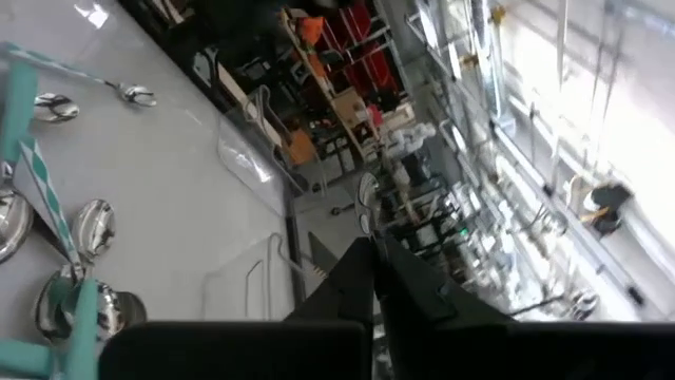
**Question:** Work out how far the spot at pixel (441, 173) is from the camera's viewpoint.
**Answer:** Approximately 481.2cm.

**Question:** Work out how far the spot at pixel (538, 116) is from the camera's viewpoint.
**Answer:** The camera is 405.7cm from the spot at pixel (538, 116).

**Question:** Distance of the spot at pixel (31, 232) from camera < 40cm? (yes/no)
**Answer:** Yes.

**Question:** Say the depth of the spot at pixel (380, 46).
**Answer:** The camera is 448.5cm from the spot at pixel (380, 46).

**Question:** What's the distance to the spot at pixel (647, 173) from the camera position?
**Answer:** 290.3cm.

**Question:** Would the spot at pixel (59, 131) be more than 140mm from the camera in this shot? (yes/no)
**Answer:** Yes.

